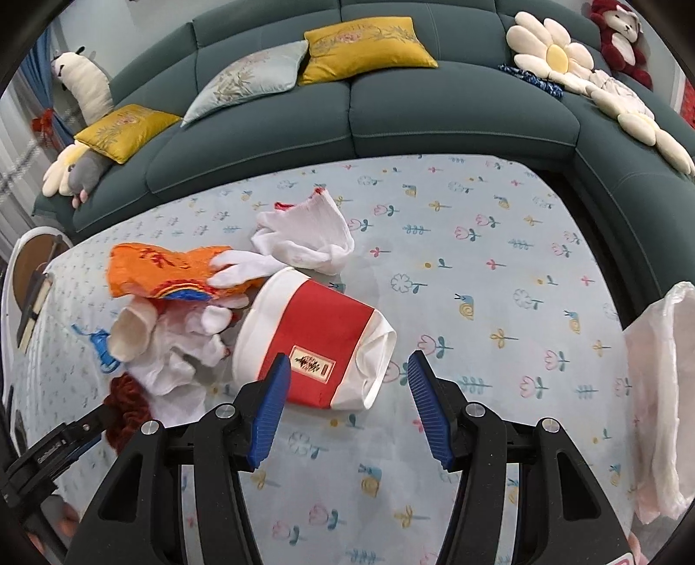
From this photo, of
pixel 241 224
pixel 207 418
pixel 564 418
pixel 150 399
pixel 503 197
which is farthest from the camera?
pixel 241 224

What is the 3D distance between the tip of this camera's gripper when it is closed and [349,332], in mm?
28

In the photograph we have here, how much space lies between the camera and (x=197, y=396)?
173 mm

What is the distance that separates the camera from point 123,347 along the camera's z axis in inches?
6.41

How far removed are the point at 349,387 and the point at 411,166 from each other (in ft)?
0.811

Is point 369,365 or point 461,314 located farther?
point 461,314

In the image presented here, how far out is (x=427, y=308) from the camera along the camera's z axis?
0.610ft

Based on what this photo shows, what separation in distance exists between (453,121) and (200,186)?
722mm

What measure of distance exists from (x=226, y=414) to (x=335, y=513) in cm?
11.3

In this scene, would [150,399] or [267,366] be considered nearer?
[267,366]

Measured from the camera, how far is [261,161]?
0.631 m

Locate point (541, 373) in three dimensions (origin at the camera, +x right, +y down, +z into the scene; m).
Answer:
(0.132, 0.056, 0.145)

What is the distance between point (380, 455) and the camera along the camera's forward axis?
0.141 metres

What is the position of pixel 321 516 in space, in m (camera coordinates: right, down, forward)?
(-0.017, 0.138, 0.124)

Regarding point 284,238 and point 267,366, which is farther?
point 284,238

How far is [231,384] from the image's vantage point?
0.590 ft

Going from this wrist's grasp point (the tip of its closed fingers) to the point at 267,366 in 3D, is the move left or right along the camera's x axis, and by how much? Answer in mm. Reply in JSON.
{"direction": "left", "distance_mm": 49}

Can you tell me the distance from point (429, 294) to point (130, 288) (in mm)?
205

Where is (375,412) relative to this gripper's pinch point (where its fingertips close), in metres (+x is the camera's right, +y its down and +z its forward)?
(0.015, 0.038, 0.026)

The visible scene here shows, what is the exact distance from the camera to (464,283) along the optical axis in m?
0.191

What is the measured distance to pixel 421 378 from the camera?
10.1 cm

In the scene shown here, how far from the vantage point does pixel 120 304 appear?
24.7cm

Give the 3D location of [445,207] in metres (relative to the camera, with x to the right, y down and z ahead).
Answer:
(0.090, -0.080, 0.235)

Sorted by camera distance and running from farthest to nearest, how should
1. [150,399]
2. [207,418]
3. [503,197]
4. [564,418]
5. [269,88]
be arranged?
[269,88] > [503,197] > [150,399] > [564,418] > [207,418]

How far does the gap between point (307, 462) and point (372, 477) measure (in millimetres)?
42

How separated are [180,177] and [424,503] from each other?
0.902 meters

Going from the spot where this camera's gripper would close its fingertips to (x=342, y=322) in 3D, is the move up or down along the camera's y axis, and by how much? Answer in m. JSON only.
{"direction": "up", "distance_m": 0.019}
